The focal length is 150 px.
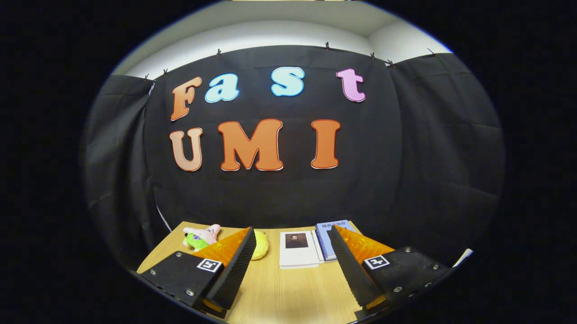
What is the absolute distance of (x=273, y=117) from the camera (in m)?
0.729

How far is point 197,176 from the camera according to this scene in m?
0.774

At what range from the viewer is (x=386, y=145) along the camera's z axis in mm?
769

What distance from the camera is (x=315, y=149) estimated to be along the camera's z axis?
2.528ft

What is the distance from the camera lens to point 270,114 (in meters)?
0.725

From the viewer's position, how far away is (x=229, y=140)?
741 mm

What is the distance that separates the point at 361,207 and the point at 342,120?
618 millimetres

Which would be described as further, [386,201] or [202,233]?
[386,201]

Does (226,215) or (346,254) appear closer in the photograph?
(346,254)

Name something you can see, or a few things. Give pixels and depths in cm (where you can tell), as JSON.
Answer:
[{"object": "white book", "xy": [297, 249], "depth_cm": 53.0}, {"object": "blue book", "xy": [323, 235], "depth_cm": 54.0}, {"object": "plush toy", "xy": [203, 236], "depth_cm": 50.8}, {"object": "table", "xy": [288, 292]}]

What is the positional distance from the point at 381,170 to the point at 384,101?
514mm

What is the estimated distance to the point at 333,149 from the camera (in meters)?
0.775

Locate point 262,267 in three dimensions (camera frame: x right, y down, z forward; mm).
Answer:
(-121, 457, 454)

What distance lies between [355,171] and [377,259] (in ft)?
2.609

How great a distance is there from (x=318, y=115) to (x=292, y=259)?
786 millimetres

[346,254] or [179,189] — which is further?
[179,189]

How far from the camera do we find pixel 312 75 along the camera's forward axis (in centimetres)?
68.5

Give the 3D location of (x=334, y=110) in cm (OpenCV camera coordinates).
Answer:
(22.9, -36.0, 73.3)
